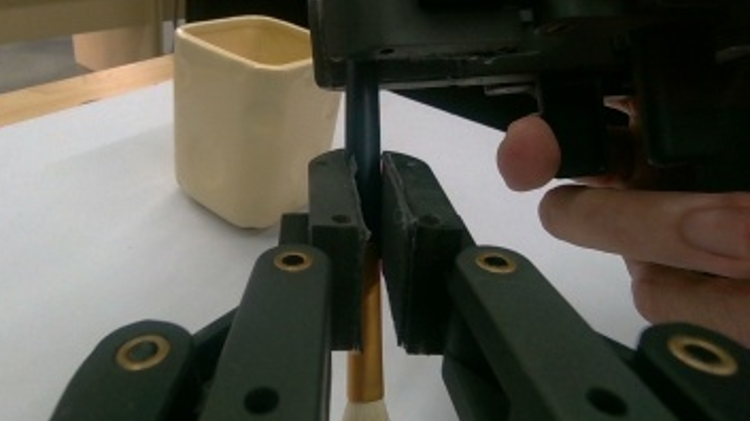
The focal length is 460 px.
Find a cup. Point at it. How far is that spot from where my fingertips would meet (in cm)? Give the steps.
Where the fingertips would meet: pixel (359, 195), depth ~ 11.2 cm
Cup: pixel (253, 109), depth ~ 24.3 cm
Forward = object depth - fingertip depth = 24.3 - 11.2 = 13.1 cm
Right of the fingertips ~ -4.4 cm
Down from the fingertips ~ -4.3 cm
Straight-line distance = sqrt(forward**2 + right**2 + down**2) = sqrt(13.1**2 + (-4.4)**2 + (-4.3)**2) = 14.5 cm
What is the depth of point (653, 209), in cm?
12.0
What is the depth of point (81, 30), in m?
1.586
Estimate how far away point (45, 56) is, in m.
2.156
